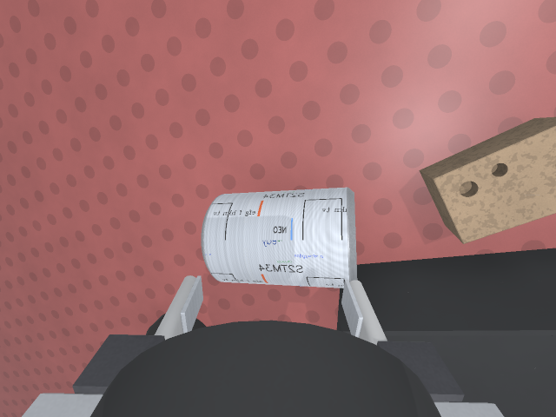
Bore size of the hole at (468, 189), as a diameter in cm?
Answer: 1.0
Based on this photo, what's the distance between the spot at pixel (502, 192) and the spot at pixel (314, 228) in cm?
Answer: 11.7
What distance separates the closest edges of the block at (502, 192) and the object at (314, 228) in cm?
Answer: 5.0
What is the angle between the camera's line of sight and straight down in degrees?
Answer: 22
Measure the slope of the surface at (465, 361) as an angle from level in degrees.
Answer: 0
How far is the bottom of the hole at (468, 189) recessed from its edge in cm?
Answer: 1.0
